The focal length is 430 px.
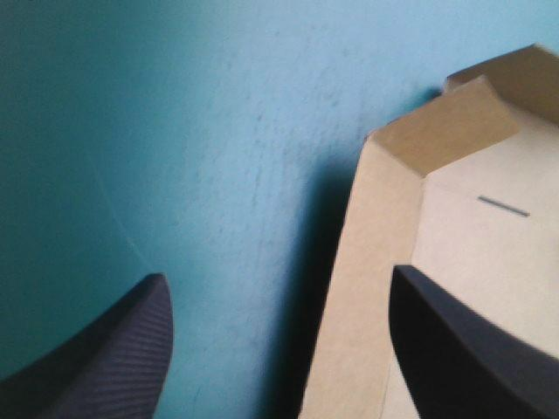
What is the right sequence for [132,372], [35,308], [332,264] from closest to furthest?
[132,372] → [35,308] → [332,264]

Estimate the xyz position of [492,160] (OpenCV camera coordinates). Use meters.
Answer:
(0.212, -0.027, 0.427)

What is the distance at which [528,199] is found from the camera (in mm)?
431

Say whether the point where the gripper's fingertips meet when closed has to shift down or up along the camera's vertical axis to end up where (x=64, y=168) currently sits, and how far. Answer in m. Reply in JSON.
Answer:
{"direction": "up", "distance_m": 0.046}

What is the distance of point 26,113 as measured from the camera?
31.0 centimetres

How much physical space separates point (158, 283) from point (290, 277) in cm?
24.5

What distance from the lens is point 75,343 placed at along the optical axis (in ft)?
0.275

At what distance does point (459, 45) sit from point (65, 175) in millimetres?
387

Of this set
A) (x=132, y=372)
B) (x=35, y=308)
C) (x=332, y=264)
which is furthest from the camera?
(x=332, y=264)

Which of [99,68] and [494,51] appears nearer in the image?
[99,68]

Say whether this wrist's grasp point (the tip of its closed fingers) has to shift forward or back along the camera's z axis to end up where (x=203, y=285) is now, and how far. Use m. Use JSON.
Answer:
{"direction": "forward", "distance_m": 0.203}

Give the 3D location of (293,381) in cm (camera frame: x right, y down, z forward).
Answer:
(1.4, 14.8, 33.2)

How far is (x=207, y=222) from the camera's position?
1.093 feet

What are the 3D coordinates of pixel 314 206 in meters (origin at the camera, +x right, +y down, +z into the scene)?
(0.032, 0.016, 0.362)

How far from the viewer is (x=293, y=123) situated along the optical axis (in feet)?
1.217

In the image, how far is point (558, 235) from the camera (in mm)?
434

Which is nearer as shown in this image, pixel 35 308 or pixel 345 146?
pixel 35 308

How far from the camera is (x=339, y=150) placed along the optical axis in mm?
379

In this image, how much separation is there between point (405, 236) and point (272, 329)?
0.471 ft

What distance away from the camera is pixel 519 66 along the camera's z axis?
0.369 m

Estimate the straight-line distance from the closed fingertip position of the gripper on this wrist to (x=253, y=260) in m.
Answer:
0.220

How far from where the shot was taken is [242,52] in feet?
1.216

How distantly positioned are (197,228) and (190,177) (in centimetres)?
4.0

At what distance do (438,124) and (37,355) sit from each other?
32.5cm

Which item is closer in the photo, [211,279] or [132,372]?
[132,372]

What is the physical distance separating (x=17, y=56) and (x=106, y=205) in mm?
126

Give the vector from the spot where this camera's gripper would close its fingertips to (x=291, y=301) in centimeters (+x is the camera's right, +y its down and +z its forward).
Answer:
(1.0, 5.8, 22.1)
